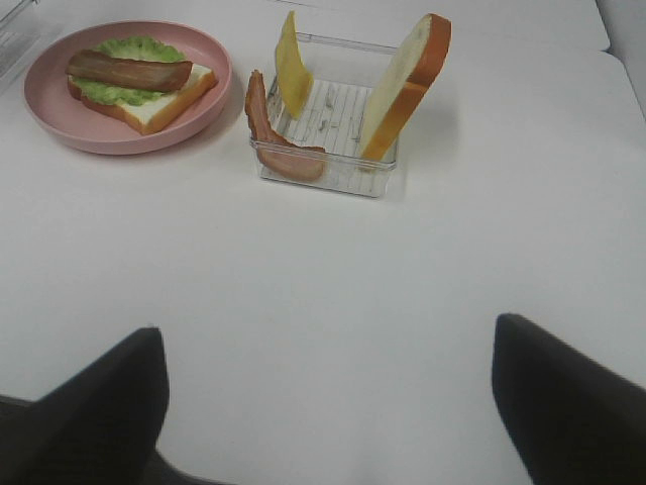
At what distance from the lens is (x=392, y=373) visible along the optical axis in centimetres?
36.8

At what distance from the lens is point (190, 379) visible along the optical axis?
14.06 inches

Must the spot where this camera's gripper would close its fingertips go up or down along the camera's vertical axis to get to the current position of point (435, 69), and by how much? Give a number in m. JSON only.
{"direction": "up", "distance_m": 0.158}

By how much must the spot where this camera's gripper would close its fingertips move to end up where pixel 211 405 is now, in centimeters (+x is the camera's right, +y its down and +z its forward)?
(-7.6, 9.2, 22.6)

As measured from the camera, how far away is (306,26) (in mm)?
654

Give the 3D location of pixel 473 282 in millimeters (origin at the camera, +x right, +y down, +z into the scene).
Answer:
(126, 48, 422)

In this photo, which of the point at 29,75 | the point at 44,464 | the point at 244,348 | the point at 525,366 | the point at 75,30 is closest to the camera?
the point at 44,464

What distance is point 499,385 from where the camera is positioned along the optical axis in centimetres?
11.7

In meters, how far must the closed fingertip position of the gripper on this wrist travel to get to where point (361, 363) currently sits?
0.26

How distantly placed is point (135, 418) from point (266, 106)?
0.39 metres

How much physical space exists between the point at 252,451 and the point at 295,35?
39.3cm

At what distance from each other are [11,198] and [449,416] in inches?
15.98

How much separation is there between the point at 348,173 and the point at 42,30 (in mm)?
437

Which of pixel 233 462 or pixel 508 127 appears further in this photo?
pixel 508 127

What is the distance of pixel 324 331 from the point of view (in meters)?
0.39

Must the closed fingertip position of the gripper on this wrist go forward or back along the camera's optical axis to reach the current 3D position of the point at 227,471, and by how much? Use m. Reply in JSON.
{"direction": "forward", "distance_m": 0.202}

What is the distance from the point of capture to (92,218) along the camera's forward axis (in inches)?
17.34

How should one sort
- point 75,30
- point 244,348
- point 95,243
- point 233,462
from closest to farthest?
point 233,462, point 244,348, point 95,243, point 75,30

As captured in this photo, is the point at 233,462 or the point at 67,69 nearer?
the point at 233,462

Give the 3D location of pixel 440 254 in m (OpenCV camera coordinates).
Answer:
(0.102, 0.026, 0.439)

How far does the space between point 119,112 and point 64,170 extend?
0.08 metres

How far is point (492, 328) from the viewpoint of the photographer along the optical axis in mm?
396

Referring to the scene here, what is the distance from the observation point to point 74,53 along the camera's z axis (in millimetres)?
558

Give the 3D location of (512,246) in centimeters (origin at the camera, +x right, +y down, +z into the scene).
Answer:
(16.8, 1.9, 44.9)

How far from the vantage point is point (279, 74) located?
1.638ft

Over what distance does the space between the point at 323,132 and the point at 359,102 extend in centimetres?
6.7

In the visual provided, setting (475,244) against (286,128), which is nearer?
(475,244)
